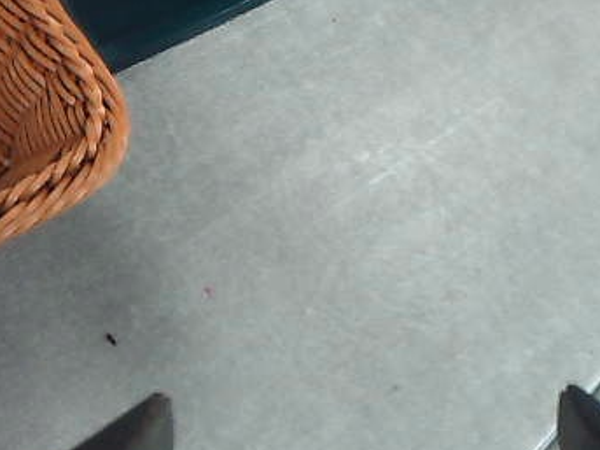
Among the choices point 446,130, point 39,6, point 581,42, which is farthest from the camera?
point 581,42

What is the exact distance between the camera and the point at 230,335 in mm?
335

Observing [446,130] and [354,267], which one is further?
[446,130]

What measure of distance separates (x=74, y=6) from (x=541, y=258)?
0.252 metres

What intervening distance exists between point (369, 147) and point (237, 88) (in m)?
0.070

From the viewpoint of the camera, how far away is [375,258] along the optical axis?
36.9 cm

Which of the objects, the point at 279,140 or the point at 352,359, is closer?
the point at 352,359

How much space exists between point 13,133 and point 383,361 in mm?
179

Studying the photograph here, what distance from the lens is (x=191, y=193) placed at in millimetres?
352

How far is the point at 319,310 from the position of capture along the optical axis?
1.152ft

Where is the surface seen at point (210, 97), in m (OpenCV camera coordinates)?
(-0.041, -0.059, 0.373)

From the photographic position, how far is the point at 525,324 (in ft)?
1.253

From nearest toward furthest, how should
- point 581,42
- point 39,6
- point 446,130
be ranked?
1. point 39,6
2. point 446,130
3. point 581,42

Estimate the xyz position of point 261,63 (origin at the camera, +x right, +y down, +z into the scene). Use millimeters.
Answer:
(-18, -78, 388)

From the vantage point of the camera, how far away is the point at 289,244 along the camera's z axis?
0.358 meters

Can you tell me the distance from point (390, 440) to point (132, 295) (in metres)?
0.125

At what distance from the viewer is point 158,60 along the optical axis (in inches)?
14.61

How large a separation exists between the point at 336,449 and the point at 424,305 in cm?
7.9

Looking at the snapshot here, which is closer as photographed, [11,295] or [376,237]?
[11,295]

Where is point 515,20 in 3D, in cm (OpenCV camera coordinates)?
(12.5, -11.9, 45.3)

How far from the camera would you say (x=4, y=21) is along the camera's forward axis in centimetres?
29.9

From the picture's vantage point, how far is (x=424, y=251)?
378mm

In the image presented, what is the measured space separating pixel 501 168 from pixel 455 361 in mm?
110
